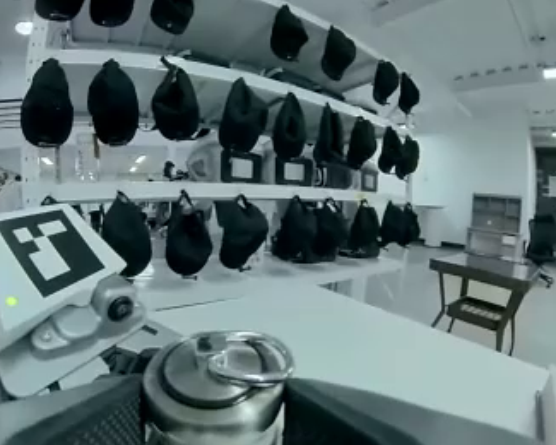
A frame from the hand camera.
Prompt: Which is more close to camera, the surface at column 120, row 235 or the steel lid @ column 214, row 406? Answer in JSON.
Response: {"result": "steel lid @ column 214, row 406"}

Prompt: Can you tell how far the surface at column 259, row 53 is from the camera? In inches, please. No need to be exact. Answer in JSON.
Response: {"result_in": 53}

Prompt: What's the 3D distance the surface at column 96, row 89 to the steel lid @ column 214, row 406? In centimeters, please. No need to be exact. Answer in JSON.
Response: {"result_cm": 77}

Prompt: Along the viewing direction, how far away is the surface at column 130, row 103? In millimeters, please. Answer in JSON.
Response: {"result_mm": 594}

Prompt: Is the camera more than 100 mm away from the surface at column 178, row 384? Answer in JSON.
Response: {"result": false}

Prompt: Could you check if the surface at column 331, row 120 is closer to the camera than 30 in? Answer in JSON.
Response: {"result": false}

